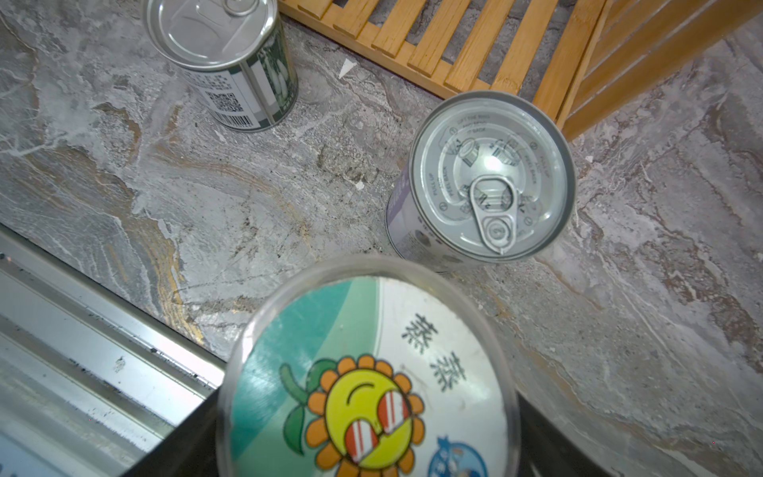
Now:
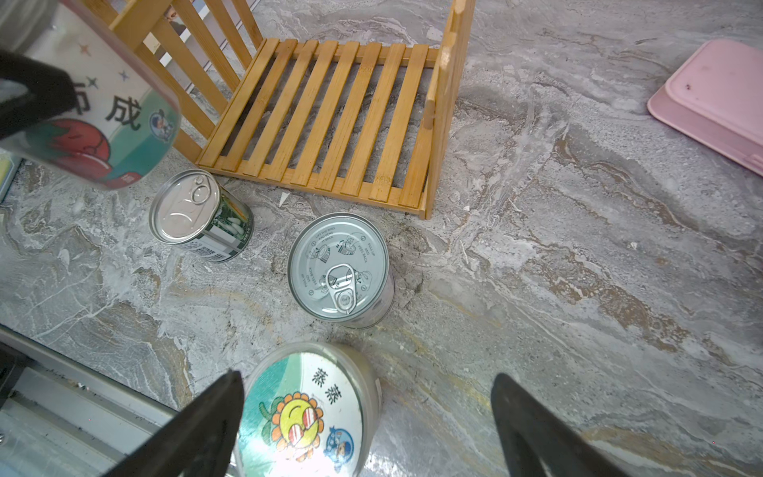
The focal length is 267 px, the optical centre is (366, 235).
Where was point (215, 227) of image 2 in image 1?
[259, 64]
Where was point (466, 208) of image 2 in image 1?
[589, 158]
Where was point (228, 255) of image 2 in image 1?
[257, 124]
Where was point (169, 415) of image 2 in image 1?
[146, 324]
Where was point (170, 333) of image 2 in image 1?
[152, 212]
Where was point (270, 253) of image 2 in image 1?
[319, 140]
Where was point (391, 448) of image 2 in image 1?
hidden
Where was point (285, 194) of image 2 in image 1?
[349, 64]
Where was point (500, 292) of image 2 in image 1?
[608, 271]
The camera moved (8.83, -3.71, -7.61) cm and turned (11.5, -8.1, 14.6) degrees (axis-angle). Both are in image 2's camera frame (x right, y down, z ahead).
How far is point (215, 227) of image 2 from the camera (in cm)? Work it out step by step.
In image 1: (259, 64)
Lens distortion: small, but non-square pixels can throw off triangulation
Estimated depth ≈ 25.6 cm
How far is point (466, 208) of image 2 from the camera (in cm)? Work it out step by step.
In image 1: (589, 158)
Lens distortion: small
With the camera's turn undone = (589, 158) rotated by (-11.5, 8.1, -14.6) degrees = (621, 145)
Disparity in x = 621 − 466 = 155 px
Pixels from centre = 621 − 366 = 255 px
Depth = (focal length × move right − pixels from centre × move ahead) ÷ disparity = (267 × 8.83 − 255 × (-7.61)) ÷ 155 = (2357.61 − (-1940.55)) ÷ 155 = 4298.16 ÷ 155 = 27.7 cm
